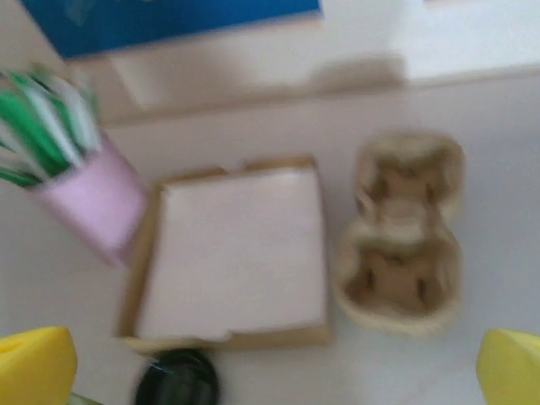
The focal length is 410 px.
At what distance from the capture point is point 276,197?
0.47m

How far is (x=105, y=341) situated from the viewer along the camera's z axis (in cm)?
45.8

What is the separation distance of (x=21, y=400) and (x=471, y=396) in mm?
361

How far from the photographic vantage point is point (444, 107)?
1.796 feet

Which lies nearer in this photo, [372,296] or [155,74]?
[372,296]

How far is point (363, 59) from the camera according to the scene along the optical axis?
1.898 ft

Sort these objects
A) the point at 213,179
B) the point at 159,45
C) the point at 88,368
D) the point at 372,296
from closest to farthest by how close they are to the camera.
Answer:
the point at 372,296 → the point at 88,368 → the point at 213,179 → the point at 159,45

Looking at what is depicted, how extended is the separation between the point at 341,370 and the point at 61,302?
357 mm

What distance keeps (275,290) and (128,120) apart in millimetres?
475

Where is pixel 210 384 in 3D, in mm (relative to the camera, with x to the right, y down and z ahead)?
(-56, 171, 378)

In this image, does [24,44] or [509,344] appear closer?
[509,344]

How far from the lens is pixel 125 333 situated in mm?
407

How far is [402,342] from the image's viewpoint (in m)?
0.38

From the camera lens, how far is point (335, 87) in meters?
0.62

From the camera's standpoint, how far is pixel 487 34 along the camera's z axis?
0.53 metres

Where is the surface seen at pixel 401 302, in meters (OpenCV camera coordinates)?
(0.119, 0.091, 0.367)

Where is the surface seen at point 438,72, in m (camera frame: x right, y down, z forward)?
(0.242, -0.186, 0.580)

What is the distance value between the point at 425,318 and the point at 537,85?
15.75 inches

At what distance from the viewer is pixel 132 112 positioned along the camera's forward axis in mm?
711

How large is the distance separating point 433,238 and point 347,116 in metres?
0.27

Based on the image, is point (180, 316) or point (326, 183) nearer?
point (180, 316)

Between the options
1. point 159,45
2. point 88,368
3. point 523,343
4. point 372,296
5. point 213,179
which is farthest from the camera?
point 159,45

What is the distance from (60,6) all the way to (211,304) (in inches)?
18.75
